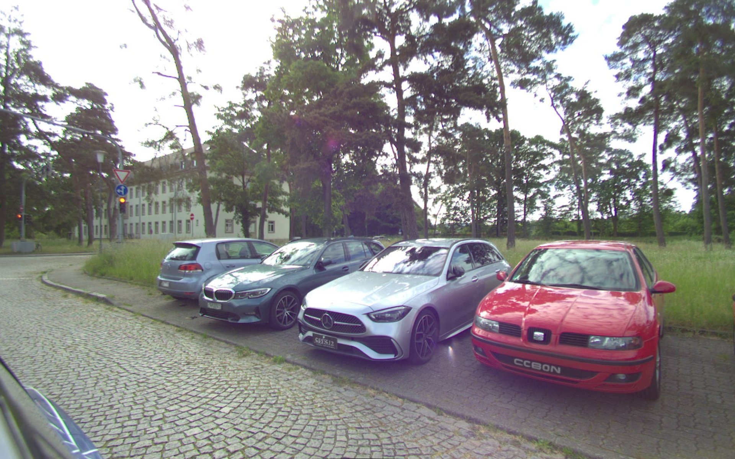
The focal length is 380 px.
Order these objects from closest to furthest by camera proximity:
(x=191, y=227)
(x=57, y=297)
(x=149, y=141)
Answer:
1. (x=57, y=297)
2. (x=149, y=141)
3. (x=191, y=227)

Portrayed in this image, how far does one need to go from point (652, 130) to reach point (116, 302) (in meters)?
43.8

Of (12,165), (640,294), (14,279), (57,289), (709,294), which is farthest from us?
(12,165)

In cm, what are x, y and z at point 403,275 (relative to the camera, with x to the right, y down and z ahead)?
(56, 62, 509)

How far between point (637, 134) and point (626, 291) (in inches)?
1549

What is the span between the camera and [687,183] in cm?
4494

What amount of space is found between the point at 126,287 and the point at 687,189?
188 feet

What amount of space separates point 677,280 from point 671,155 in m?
50.9

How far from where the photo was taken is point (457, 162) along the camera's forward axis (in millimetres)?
14379

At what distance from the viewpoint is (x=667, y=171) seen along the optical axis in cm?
4320

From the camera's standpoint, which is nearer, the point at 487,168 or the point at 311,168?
the point at 311,168

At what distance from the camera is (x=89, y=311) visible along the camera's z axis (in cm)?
780

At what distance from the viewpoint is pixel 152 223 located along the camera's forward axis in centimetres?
7027

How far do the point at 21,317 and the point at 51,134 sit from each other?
38831 millimetres

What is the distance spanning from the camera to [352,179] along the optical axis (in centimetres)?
2611

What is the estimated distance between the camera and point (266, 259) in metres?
7.89

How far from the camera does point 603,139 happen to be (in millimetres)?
46655

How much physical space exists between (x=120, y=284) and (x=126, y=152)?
108ft

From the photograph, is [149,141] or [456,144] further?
[149,141]

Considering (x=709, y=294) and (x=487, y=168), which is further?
(x=487, y=168)

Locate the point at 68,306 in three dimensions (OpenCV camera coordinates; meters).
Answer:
(-6.28, 1.64, 8.18)

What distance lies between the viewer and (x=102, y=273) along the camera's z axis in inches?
523

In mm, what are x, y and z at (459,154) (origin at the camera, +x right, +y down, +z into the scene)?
(3681, -2707, 14373)
